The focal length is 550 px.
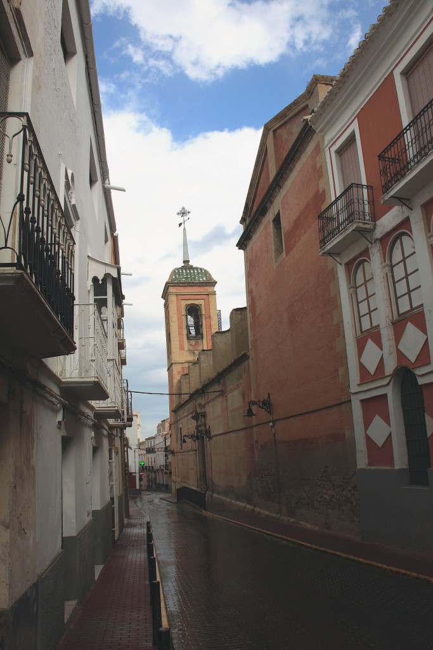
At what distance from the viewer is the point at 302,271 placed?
15641 mm

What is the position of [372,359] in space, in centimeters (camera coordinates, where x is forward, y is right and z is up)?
(1168, 328, -73)

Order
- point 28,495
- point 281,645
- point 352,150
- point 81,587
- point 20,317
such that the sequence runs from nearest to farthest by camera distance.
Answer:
point 20,317
point 28,495
point 281,645
point 81,587
point 352,150

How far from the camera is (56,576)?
19.6ft

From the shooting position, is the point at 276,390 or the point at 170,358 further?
the point at 170,358

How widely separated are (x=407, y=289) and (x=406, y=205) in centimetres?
157

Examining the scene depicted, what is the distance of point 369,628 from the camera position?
611 cm

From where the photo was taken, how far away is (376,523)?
1123 centimetres

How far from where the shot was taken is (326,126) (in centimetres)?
1388

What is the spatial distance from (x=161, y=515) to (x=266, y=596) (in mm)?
18450

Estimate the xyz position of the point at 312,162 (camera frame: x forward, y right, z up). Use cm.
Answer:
(1497, 260, 437)

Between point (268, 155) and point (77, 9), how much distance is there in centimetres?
1042

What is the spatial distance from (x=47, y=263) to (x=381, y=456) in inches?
353

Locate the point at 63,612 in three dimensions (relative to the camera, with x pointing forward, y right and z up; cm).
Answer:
(638, -176, -330)

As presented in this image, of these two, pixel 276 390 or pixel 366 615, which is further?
pixel 276 390

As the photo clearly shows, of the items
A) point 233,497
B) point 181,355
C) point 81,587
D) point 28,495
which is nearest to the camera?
point 28,495

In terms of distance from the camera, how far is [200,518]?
2192 cm

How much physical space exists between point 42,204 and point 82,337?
3.87 m

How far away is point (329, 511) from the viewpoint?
44.9 feet

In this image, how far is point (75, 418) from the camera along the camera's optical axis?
8.25 metres

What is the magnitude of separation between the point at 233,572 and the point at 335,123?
1027cm

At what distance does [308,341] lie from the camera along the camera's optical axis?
15.2 metres
